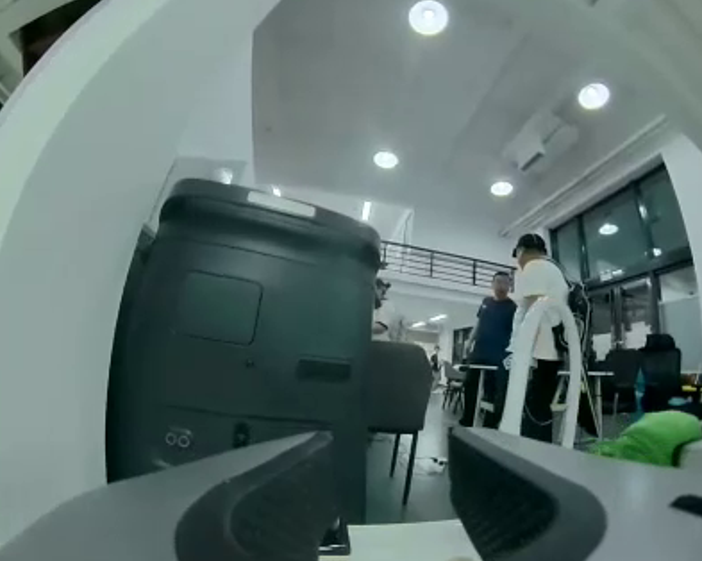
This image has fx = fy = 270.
| the surface at <558, 179> depth estimate | 4.55 m. |
| the surface at <465, 192> depth from viewpoint | 5.76 m. |
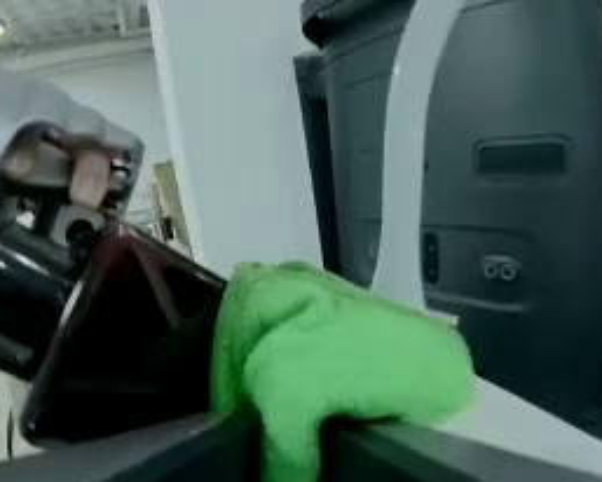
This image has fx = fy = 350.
| the cloth @ <324, 366> depth estimate | 0.10 m. |
| the surface at <427, 401> depth from viewpoint | 0.10 m. |
